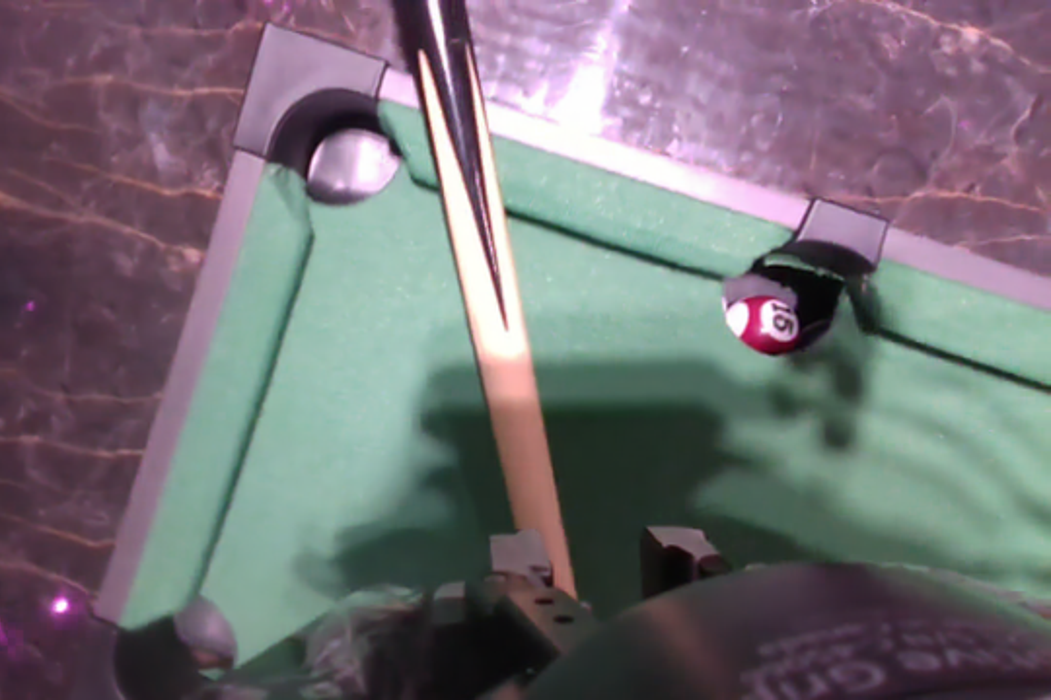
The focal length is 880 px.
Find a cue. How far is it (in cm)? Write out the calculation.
Location: (499, 333)
Edges: (466, 302), (518, 292)
Size in pixels = √((518 − 466)² + (302 − 292)²) = 53 px
True size ≈ 1.6 cm
Depth = focal length × true size ÷ size in pixels = 880 × 1.6 ÷ 53 = 26.6 cm
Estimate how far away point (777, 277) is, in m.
0.302
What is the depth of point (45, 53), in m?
0.343
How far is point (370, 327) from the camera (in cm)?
28.7
